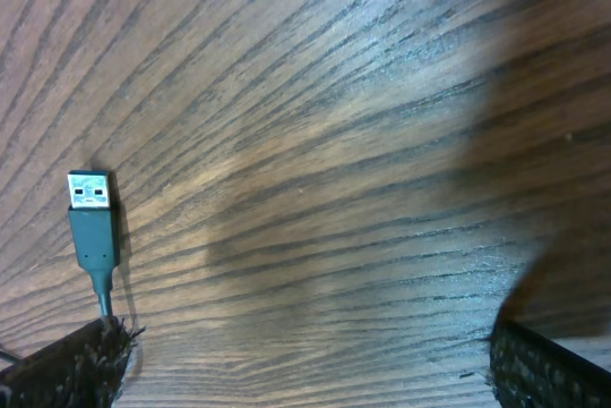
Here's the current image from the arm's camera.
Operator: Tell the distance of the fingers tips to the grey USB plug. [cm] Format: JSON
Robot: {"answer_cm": 9.4}
